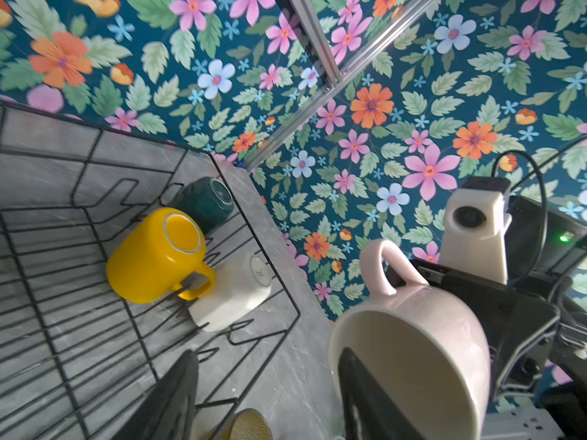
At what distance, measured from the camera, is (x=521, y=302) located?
19.5 cm

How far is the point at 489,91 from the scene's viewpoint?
67.5 centimetres

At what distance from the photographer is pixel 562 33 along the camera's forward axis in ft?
2.05

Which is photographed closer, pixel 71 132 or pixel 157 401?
pixel 157 401

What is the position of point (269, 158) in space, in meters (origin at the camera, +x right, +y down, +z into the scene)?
(-0.095, -0.216, 0.922)

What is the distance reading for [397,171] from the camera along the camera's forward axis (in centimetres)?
76.4

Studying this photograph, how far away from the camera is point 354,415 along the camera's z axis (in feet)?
0.27

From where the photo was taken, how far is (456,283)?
0.23 metres

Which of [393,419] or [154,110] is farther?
[154,110]

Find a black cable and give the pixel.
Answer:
[543, 201]

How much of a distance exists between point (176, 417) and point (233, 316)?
0.29 meters

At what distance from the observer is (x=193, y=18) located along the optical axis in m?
0.40

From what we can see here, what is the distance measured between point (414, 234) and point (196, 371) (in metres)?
0.77

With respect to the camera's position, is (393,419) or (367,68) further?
(367,68)

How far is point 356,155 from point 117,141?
64.8cm

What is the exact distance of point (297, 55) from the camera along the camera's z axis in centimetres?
60.7

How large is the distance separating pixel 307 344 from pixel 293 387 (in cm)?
13.2

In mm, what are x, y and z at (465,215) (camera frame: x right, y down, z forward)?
(140, -3, 215)
